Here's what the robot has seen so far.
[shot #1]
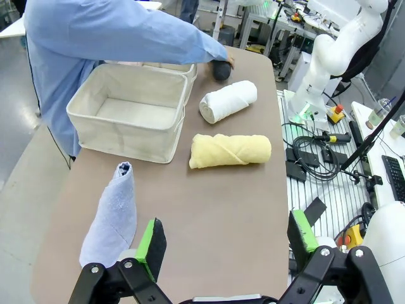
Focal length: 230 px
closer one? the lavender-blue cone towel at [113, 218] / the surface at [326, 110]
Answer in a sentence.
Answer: For the lavender-blue cone towel at [113, 218] versus the surface at [326, 110], closer to the camera is the lavender-blue cone towel at [113, 218].
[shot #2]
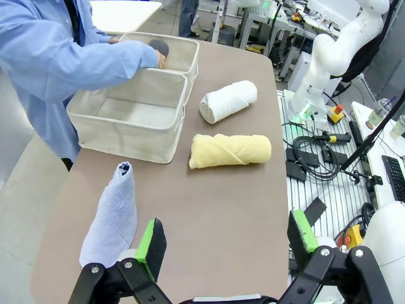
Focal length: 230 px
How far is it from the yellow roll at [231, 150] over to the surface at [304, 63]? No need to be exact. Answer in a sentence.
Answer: The yellow roll at [231, 150] and the surface at [304, 63] are 2002 mm apart.
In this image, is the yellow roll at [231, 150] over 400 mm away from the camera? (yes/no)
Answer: yes
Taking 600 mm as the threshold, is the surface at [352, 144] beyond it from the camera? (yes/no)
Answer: yes
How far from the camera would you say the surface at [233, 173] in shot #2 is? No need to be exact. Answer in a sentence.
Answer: The surface at [233, 173] in shot #2 appears at a camera distance of 623 mm.
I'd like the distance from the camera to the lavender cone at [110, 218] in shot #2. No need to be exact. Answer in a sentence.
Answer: Along the camera's viewing axis, the lavender cone at [110, 218] in shot #2 is 403 mm out.
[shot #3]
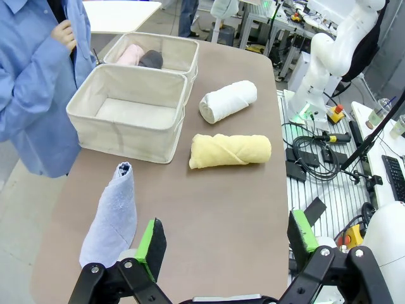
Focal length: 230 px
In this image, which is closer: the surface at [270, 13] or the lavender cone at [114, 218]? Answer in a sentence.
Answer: Between the surface at [270, 13] and the lavender cone at [114, 218], the one more in the foreground is the lavender cone at [114, 218].
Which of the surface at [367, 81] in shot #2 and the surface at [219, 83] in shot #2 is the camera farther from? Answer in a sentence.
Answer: Comparing the surface at [367, 81] in shot #2 with the surface at [219, 83] in shot #2, the object at greater depth is the surface at [367, 81] in shot #2.
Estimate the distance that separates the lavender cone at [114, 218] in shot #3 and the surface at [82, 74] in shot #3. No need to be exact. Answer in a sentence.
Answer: The straight-line distance between the lavender cone at [114, 218] in shot #3 and the surface at [82, 74] in shot #3 is 517 mm.
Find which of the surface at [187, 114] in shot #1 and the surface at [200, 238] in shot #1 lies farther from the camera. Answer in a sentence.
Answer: As for the surface at [187, 114] in shot #1 and the surface at [200, 238] in shot #1, the farther away is the surface at [187, 114] in shot #1.
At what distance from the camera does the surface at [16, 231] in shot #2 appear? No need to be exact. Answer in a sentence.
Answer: Seen from the camera, the surface at [16, 231] in shot #2 lies at a depth of 1121 mm.
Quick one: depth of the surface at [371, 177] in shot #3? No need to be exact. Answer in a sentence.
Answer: Measured from the camera, the surface at [371, 177] in shot #3 is 817 mm away.
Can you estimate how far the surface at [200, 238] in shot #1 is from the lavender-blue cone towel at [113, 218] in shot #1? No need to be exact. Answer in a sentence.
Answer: The actual distance between the lavender-blue cone towel at [113, 218] in shot #1 and the surface at [200, 238] in shot #1 is close to 207 mm.
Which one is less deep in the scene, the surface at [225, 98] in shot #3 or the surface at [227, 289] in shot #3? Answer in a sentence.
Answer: Comparing how far the surface at [225, 98] in shot #3 and the surface at [227, 289] in shot #3 are from the camera, the nearer is the surface at [227, 289] in shot #3.
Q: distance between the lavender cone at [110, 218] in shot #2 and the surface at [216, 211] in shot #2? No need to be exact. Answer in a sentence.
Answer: Between the lavender cone at [110, 218] in shot #2 and the surface at [216, 211] in shot #2, the distance is 259 mm.
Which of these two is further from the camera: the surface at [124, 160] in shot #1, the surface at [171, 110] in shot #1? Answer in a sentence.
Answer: Of the surface at [124, 160] in shot #1 and the surface at [171, 110] in shot #1, the one sitting further away is the surface at [171, 110] in shot #1.
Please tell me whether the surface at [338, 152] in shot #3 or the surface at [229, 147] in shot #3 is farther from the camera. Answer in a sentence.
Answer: Comparing how far the surface at [338, 152] in shot #3 and the surface at [229, 147] in shot #3 are from the camera, the farther is the surface at [338, 152] in shot #3.
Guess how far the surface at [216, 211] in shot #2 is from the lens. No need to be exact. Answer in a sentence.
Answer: The surface at [216, 211] in shot #2 sits 552 mm from the camera.
